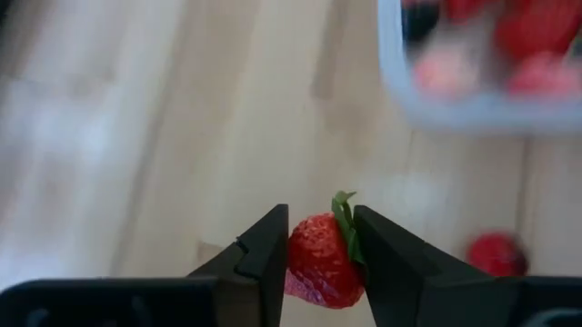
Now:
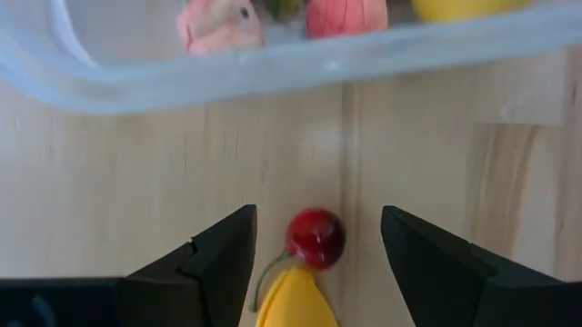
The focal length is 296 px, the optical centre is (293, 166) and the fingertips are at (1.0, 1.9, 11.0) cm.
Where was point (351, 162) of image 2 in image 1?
[527, 207]
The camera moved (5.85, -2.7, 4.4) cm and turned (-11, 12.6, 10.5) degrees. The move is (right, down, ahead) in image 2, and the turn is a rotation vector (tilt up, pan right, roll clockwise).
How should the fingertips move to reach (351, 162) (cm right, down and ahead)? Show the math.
Same point in image 1: (527, 207)
Lens distortion: small
With the camera's turn undone = (527, 207) rotated by (11, -12.6, -10.5) degrees = (435, 116)
Disparity in x = 435 − 351 = 84 px
Pixels from centre = 435 − 293 = 142 px
Depth = (focal length × move right − pixels from centre × move ahead) / disparity = (296 × 5.85 − 142 × 4.4) / 84 = (1731.6 − 624.8) / 84 = 1106.8 / 84 = 13.2 cm
Right of the camera = (x − centre x) × depth / focal length = (351 − 293) × 13.2 / 296 = 2.6 cm
Down from the camera = (y − centre y) × depth / focal length = (162 − 166) × 13.2 / 296 = -0.2 cm
From the fingertips = (right, down, depth) − fingertips = (2.6, -0.2, 13.2) − (1.0, 1.9, 11.0) = (1.6, -2.1, 2.2) cm
Between the fingers? no
